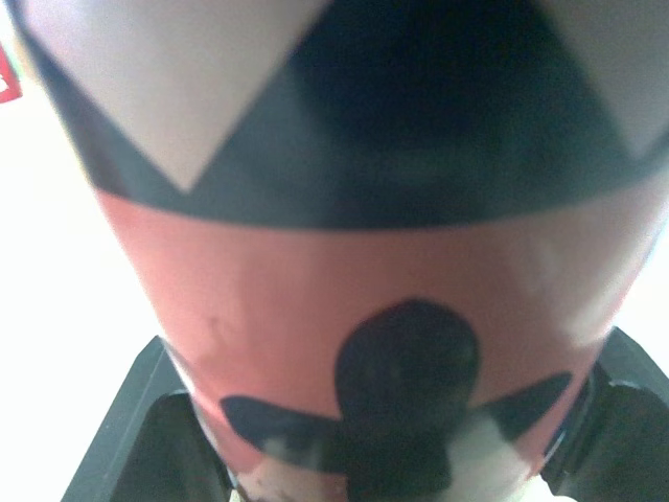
What's the camera depth reading for pixel column 164, row 16? roughly 4.0cm
Distance from camera: which is greater, pixel column 45, row 306 or pixel column 563, row 321? pixel column 45, row 306
What distance is pixel column 71, row 98 from the camera at? roughly 4.8cm
How far would I have to move to get from pixel column 45, row 306 to pixel column 303, row 271 in a straight line? roughly 16.9cm
How much distance separates the camera from pixel column 200, row 169? roughly 4.7cm
What's the as-the-crow-flies distance from pixel column 563, row 321 to pixel column 71, row 98? roughly 7.2cm
does pixel column 195, row 155 sit further than 2cm away from the lens yes
Quick one: depth of pixel column 303, row 271? roughly 5.1cm
